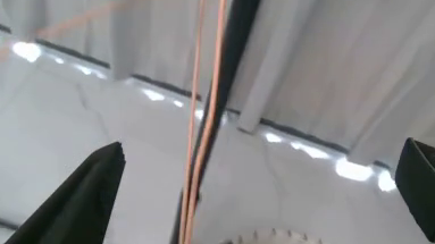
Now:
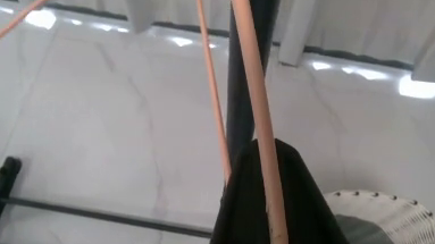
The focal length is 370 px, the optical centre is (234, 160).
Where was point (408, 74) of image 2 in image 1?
[344, 157]
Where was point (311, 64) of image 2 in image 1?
[265, 135]
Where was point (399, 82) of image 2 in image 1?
[337, 163]
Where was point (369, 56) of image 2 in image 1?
[314, 136]
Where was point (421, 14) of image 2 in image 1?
[358, 108]
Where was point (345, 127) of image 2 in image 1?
[287, 193]
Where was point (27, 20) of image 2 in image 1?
[13, 50]
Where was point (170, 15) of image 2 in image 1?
[149, 71]
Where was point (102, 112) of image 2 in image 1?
[67, 143]
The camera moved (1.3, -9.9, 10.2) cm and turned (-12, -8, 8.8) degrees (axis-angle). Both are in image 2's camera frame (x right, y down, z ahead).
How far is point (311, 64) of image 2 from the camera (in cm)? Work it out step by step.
Same point in image 1: (265, 135)
Lens distortion: small
Corrected for the turn = (265, 135) rotated by (12, 8, -8.8) degrees = (310, 45)
Shift in y = 45 - 64 = -19 px
Pixels from centre = 45 - 160 = -115 px
Depth = (focal length · move down - pixels from centre · move ahead) / shift = (370 · (-9.9) - (-115) · 10.2) / (-19) = (-3663 - (-1173)) / (-19) = -2490 / (-19) = 131.1 cm
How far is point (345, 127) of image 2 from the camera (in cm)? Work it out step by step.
Same point in image 1: (287, 193)
Lens distortion: small
Corrected for the turn = (287, 193) rotated by (12, 8, -8.8) degrees = (340, 102)
Shift in y = 102 - 127 = -25 px
Pixels from centre = 102 - 160 = -58 px
Depth = (focal length · move down - pixels from centre · move ahead) / shift = (370 · (-9.9) - (-58) · 10.2) / (-25) = (-3663 - (-591.6)) / (-25) = -3071.4 / (-25) = 122.9 cm
